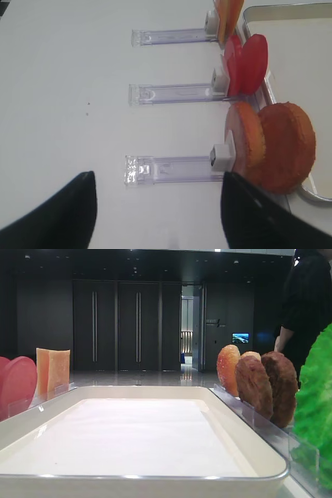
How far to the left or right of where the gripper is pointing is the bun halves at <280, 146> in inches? 5.0 to the right
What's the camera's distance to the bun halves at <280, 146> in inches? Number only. 11.0
